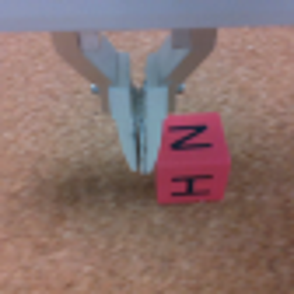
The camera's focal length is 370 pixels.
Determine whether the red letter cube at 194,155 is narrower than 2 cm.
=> no
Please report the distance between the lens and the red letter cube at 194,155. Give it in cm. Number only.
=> 17.2
